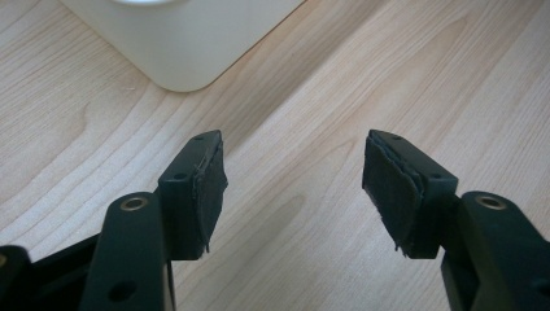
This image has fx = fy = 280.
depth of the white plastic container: 0.131 meters
